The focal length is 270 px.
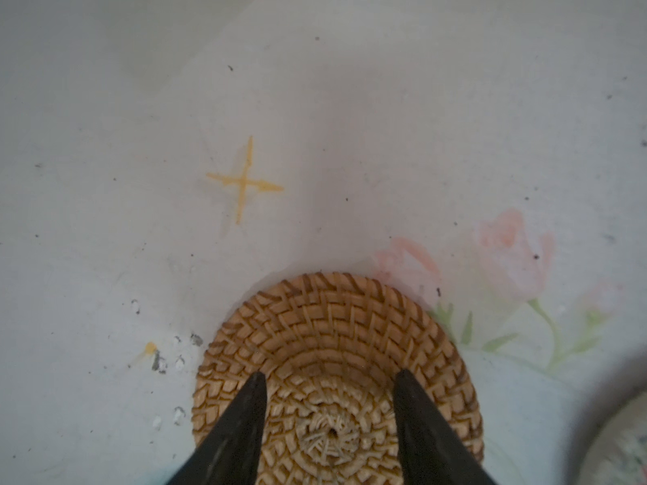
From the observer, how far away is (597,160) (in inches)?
3.46

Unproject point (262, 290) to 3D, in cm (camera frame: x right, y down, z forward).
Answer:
(-2.4, 1.7, 10.8)

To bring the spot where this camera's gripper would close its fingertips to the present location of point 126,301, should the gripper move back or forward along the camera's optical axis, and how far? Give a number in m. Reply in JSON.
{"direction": "forward", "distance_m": 0.020}

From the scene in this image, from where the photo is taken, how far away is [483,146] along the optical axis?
92 mm

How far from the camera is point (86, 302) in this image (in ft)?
0.389

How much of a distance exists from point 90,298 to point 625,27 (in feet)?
0.713

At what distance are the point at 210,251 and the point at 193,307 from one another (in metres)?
0.023

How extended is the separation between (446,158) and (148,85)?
116 millimetres

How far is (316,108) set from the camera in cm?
9.9

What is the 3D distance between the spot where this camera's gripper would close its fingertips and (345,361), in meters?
0.011

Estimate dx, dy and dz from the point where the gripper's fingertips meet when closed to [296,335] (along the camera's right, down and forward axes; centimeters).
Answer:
(-1.2, -1.6, 0.6)

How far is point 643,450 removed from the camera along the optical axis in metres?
0.093

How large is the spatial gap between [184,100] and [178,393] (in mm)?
111

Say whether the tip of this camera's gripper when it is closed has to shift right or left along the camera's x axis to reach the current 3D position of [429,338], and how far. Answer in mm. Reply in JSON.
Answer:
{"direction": "right", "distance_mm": 35}

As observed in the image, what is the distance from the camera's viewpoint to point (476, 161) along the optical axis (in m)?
0.093

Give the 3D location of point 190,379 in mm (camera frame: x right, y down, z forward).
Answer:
(-54, 52, 115)

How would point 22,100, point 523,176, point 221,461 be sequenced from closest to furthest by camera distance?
point 221,461 → point 523,176 → point 22,100

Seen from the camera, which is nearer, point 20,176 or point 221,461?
point 221,461

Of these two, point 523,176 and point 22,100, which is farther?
point 22,100

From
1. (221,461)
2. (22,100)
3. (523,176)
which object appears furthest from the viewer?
(22,100)

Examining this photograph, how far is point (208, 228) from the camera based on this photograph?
0.109 metres

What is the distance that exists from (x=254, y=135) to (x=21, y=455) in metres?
0.170

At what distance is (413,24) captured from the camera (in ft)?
0.303

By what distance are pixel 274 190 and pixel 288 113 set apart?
0.090 feet

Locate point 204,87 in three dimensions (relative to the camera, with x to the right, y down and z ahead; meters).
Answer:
(-0.046, -0.056, 0.104)

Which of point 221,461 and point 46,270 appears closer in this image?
point 221,461

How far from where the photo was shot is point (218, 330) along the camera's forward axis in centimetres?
11.2
